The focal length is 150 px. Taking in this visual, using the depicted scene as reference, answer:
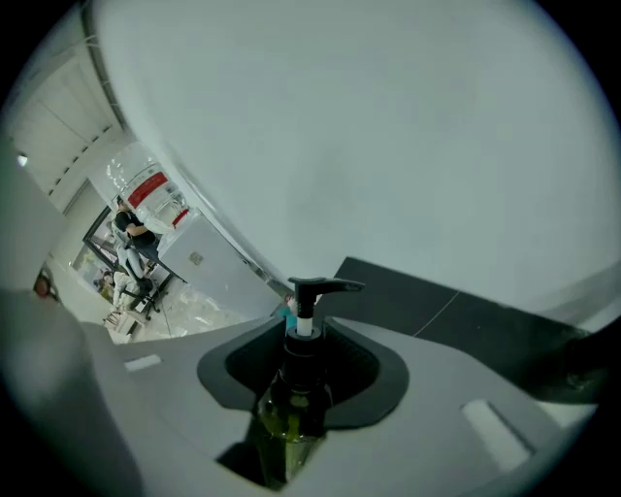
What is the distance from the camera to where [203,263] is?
658mm

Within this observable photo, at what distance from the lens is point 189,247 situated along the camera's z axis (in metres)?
0.585

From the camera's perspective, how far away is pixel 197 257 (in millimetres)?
628

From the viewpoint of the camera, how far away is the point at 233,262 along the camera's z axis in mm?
772

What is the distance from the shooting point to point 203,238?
626 millimetres

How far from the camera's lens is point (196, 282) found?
2.166 feet

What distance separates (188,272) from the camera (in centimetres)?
61.5

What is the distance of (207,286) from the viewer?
2.321ft

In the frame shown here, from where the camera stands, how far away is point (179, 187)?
0.587 m
